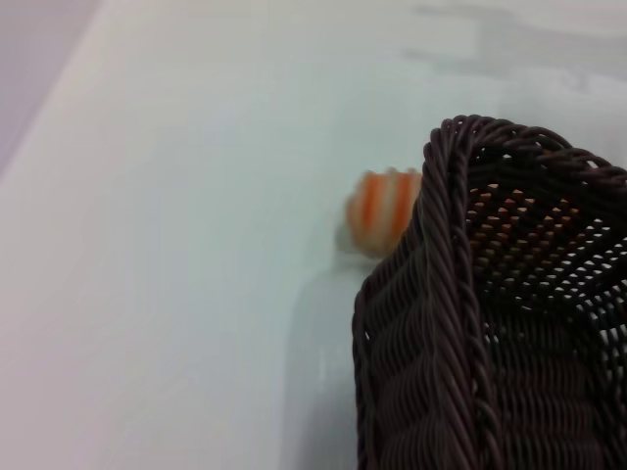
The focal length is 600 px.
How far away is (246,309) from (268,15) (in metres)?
0.330

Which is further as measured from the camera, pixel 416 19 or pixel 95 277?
pixel 416 19

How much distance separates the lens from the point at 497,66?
57.6 centimetres

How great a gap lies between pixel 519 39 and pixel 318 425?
0.432m

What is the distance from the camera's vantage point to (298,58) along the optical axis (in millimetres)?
577

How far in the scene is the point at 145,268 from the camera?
45.2cm

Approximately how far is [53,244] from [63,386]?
118 millimetres

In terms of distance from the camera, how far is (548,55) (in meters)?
0.585

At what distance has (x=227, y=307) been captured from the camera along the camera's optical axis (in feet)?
1.426

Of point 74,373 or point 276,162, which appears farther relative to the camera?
point 276,162

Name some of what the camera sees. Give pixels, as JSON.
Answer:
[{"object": "bread", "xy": [377, 211]}]

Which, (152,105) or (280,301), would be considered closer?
(280,301)

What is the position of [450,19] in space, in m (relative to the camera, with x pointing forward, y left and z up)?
(0.612, -0.145, 0.223)

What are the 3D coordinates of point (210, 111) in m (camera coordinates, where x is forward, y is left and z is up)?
(0.540, 0.087, 0.114)

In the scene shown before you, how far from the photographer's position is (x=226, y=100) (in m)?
0.547

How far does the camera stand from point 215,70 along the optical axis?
0.569 metres

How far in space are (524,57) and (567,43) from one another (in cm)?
5.0

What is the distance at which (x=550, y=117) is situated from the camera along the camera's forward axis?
1.775 feet
